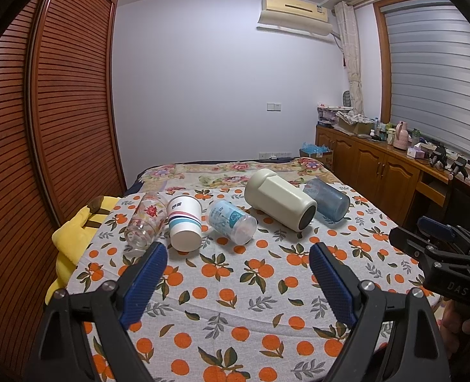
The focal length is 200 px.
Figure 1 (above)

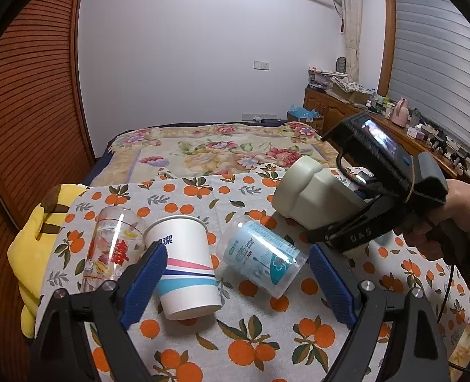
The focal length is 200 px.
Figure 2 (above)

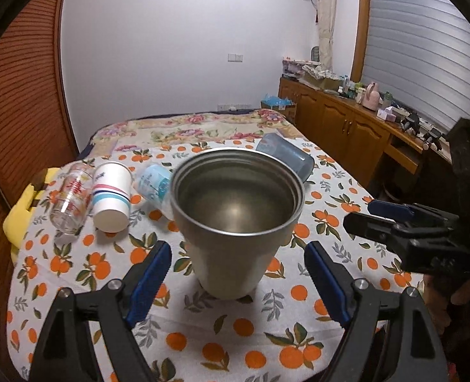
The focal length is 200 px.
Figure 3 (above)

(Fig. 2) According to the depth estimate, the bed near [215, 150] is 3.3 feet from the camera.
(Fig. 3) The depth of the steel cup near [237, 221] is 0.6 feet.
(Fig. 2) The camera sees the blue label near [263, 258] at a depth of 0.6 feet.
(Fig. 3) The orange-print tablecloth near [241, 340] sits 0.5 feet from the camera.
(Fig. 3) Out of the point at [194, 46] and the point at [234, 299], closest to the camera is the point at [234, 299].
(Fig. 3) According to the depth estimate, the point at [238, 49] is 5.7 feet from the camera.
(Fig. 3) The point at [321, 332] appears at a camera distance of 0.5 feet.
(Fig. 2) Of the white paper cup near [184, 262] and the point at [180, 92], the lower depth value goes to the white paper cup near [184, 262].
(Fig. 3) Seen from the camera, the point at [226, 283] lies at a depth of 0.5 feet.
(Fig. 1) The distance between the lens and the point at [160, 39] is 5.2 feet.
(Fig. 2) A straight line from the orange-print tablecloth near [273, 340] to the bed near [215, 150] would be 3.1 feet long.
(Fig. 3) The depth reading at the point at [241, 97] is 7.0 feet.
